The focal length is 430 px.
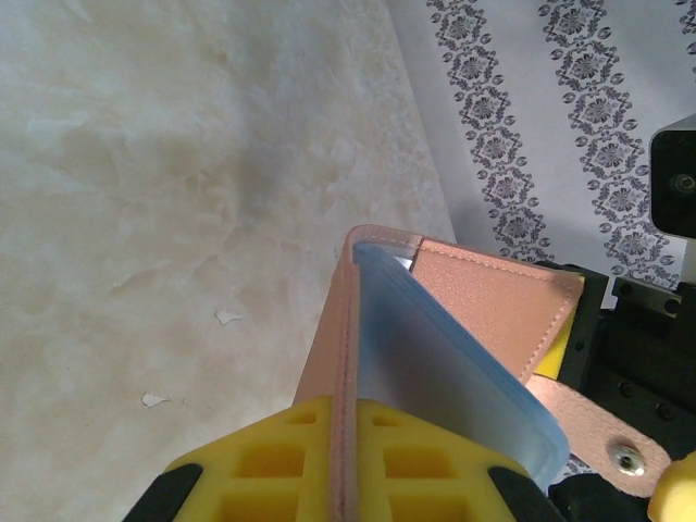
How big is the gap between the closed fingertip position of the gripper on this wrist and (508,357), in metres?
0.099

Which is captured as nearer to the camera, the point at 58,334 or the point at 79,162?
the point at 58,334

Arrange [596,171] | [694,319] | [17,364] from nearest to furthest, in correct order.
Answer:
[17,364], [694,319], [596,171]

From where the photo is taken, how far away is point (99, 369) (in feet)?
0.497

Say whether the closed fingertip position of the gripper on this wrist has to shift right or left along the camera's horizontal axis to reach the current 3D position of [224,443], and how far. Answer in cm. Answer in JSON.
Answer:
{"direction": "left", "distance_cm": 2.0}

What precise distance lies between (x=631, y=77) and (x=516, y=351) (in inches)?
21.16

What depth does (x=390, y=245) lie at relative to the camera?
132 millimetres

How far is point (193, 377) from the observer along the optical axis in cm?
18.3

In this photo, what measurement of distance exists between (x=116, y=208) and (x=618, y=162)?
23.61 inches

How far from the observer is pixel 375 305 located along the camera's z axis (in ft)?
0.381

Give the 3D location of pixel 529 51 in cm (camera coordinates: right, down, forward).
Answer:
(25.6, -29.0, 57.7)

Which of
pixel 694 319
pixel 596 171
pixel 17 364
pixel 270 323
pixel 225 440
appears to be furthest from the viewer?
pixel 596 171

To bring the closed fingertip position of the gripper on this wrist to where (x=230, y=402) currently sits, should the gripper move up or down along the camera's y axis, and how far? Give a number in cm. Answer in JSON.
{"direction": "down", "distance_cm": 2.9}

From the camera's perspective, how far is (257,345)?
220mm

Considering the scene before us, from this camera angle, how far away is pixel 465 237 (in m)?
0.659

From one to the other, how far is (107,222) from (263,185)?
0.104 meters

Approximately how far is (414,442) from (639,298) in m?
0.160

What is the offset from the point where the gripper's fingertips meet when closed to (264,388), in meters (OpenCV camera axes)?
(-0.039, 0.029, 0.124)

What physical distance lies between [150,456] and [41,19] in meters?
0.173

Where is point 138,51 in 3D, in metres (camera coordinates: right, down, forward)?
(-0.095, -0.100, 0.199)

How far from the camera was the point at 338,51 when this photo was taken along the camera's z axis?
0.400m

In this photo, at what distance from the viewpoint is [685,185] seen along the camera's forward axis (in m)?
0.149

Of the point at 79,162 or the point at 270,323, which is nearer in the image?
the point at 79,162

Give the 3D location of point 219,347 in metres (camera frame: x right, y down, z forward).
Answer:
(-0.057, 0.038, 0.199)

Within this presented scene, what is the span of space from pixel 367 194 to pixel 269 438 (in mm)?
320

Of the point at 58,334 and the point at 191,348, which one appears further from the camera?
the point at 191,348

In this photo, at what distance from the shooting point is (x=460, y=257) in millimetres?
143
